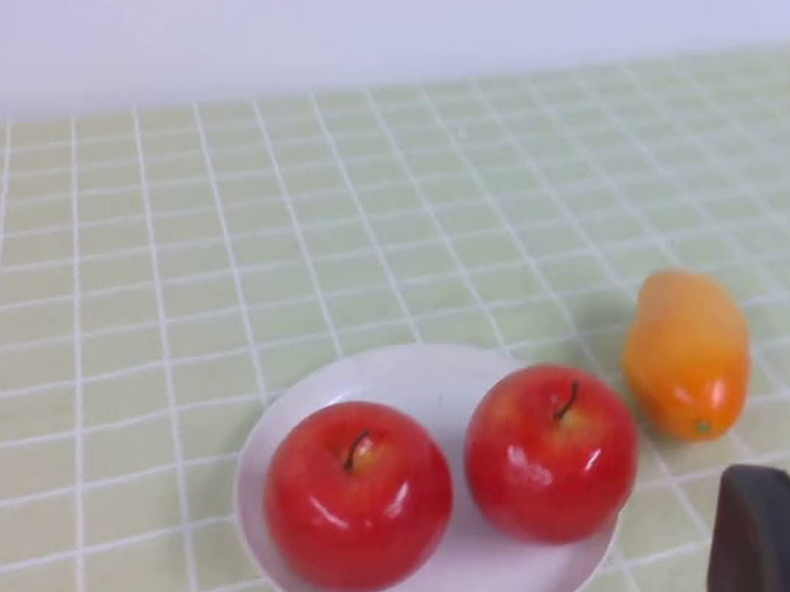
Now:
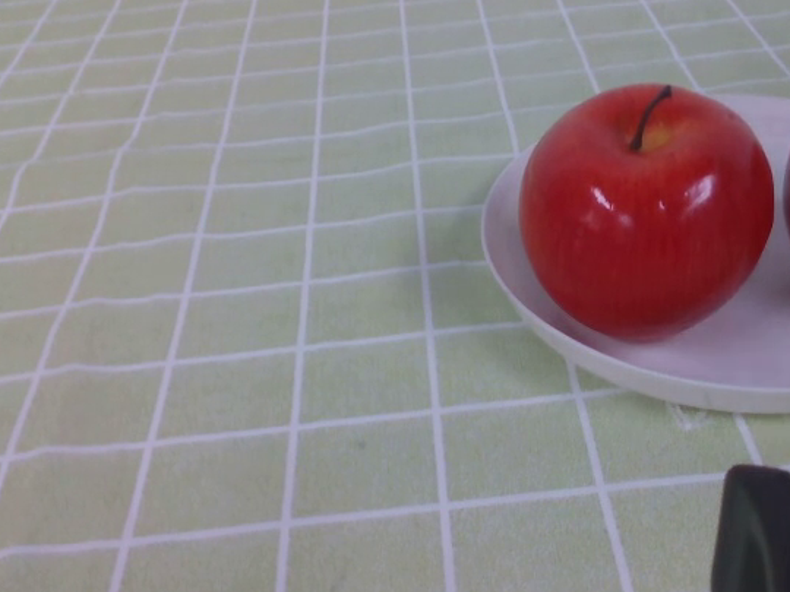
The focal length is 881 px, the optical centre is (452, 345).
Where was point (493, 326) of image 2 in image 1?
[249, 583]
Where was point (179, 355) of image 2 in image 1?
out of view
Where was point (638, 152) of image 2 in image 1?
[350, 471]
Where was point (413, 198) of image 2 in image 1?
[172, 447]
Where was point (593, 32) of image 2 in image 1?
[323, 254]
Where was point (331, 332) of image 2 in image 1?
out of view
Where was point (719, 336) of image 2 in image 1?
[425, 576]
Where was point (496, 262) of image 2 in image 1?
[248, 530]
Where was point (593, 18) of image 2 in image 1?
[323, 237]
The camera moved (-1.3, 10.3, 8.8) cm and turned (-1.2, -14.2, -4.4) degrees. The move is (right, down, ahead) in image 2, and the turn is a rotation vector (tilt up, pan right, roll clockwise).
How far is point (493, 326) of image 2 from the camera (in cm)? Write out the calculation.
Match in image 1: (249, 583)
Lens distortion: small
Corrected for the turn = (249, 583) rotated by (1.2, 14.2, 4.4) degrees = (455, 550)
Shift in y = 550 − 326 = 224 px
Pixels from centre = 550 − 345 = 205 px
Depth = (focal length × move down − pixels from centre × move ahead) / shift = (881 × 10.3 − 205 × 8.8) / 224 = (9074.3 − 1804) / 224 = 7270.3 / 224 = 32.5 cm
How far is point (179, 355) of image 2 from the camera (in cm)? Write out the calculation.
Match in image 1: out of view, so can't triangulate
Estimated depth ≈ 33.3 cm
